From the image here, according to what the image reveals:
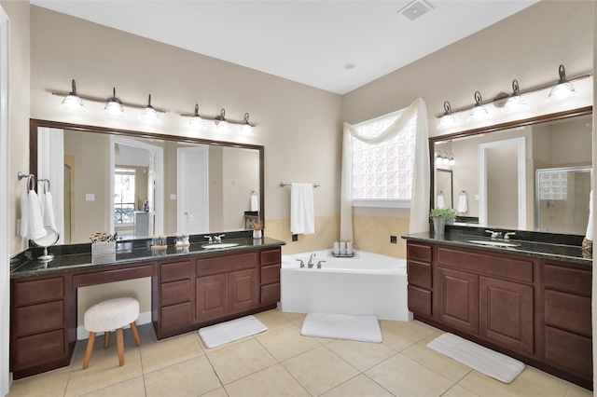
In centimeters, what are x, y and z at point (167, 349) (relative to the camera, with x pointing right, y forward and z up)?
(-112, 236, -130)

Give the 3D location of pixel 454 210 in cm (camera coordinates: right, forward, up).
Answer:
(172, 304, -13)

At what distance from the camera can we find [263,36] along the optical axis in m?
2.83

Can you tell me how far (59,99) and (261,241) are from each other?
2.33m

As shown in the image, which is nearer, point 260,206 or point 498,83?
point 498,83

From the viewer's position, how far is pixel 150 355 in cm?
229

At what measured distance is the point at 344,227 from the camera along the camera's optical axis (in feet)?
13.5

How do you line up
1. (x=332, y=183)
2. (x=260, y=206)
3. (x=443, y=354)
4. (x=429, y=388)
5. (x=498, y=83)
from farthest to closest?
(x=332, y=183) > (x=260, y=206) > (x=498, y=83) > (x=443, y=354) > (x=429, y=388)

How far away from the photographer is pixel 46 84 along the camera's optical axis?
94.6 inches

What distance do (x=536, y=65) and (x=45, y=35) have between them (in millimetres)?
4310

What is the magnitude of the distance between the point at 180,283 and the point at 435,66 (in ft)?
11.7

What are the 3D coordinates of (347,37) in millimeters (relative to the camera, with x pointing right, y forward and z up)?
(505, 2850, 1661)

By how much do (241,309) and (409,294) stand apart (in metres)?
1.76

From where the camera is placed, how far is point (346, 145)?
4195 mm

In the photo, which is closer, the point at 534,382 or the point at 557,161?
the point at 534,382

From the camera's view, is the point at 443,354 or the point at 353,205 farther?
the point at 353,205

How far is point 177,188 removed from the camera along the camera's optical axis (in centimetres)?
303

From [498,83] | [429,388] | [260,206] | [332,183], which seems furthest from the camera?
[332,183]

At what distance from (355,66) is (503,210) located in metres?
2.31

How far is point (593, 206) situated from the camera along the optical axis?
1.35 meters

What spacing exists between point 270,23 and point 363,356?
308 cm

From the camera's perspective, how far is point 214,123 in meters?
3.26

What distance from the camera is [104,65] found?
2.65 m
